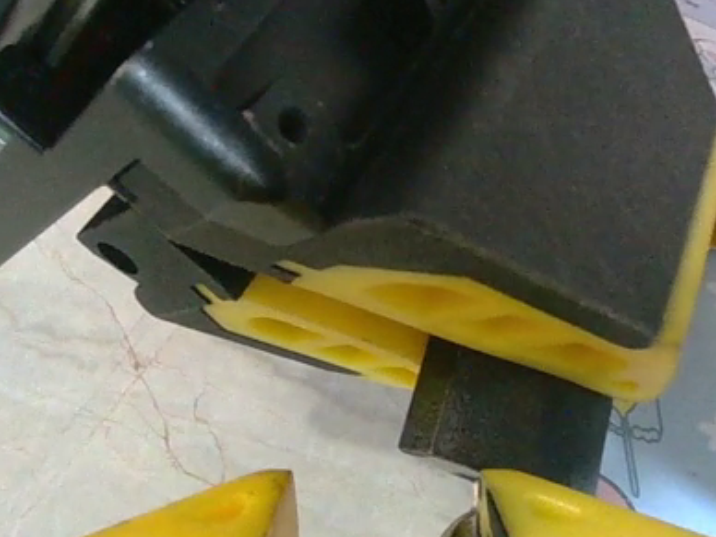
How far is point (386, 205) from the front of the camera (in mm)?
60

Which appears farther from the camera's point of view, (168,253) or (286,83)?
(168,253)

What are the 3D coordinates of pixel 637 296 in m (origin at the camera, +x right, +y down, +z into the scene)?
(0.029, 0.003, 0.073)

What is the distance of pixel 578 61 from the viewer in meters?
0.073

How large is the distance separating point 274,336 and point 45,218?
0.122ft

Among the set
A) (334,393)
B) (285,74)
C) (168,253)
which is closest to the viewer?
(285,74)

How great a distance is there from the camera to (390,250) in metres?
0.066

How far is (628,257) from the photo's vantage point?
0.073 metres

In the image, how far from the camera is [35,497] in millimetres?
171

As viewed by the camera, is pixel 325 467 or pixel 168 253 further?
pixel 325 467

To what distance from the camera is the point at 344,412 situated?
0.191 m

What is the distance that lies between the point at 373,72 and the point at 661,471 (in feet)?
0.525

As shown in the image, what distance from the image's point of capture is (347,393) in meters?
0.195

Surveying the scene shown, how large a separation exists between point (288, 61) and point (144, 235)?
0.118 ft

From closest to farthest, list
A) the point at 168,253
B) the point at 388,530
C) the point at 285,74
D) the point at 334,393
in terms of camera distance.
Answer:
the point at 285,74
the point at 168,253
the point at 388,530
the point at 334,393

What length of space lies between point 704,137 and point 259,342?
69mm

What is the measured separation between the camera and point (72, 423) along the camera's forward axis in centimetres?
18.3

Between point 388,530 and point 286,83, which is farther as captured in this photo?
point 388,530

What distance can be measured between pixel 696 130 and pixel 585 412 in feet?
0.131

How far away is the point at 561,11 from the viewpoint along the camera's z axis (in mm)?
72

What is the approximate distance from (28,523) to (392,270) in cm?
13.6

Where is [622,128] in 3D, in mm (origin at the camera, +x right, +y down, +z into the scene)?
(28, -15, 75)

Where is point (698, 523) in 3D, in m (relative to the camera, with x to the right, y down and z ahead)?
(0.085, 0.064, 0.181)
